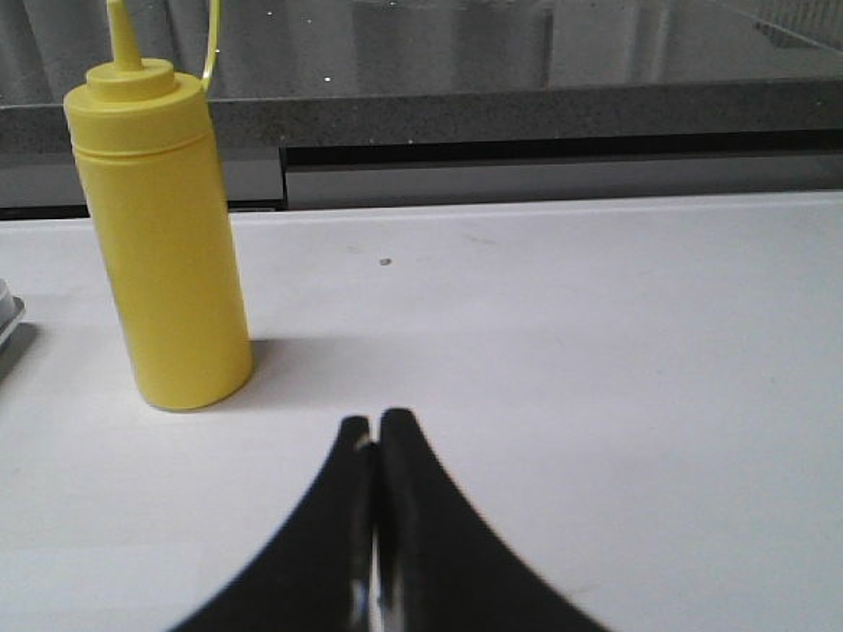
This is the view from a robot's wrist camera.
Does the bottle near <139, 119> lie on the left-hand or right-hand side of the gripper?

left

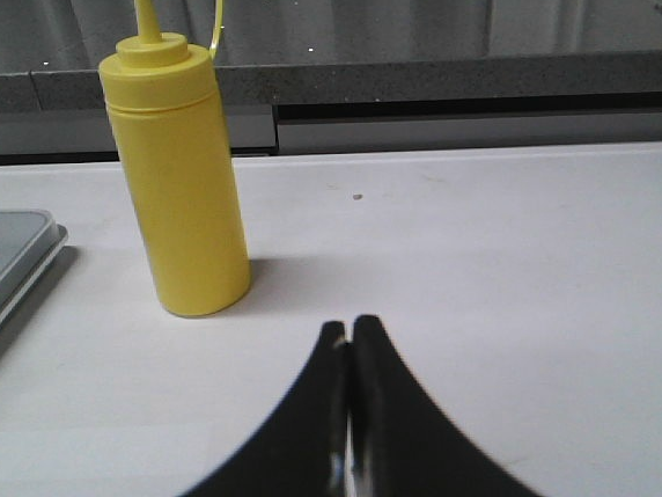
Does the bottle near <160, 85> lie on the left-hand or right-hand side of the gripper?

left

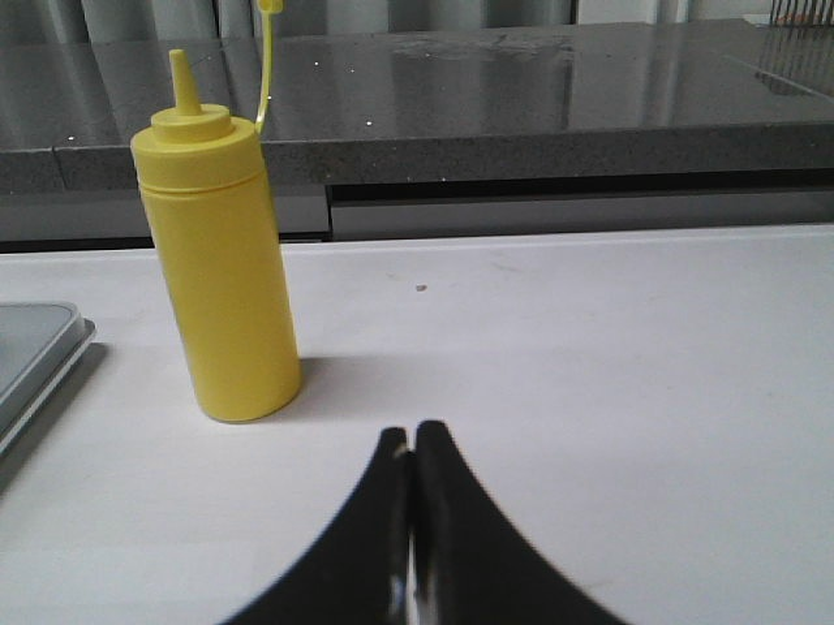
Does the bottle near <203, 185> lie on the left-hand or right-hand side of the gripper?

left

